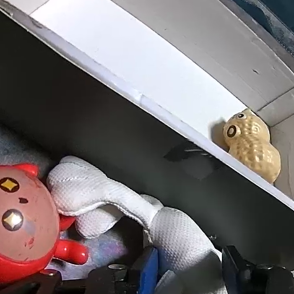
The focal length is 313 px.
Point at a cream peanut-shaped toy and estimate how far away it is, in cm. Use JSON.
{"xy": [251, 146], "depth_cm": 24.3}
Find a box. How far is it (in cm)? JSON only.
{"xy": [62, 85], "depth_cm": 12.3}
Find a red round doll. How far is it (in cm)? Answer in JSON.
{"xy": [4, 220], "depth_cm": 9.4}
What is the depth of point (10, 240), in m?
0.094
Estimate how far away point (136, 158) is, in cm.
15.4
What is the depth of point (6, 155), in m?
0.149
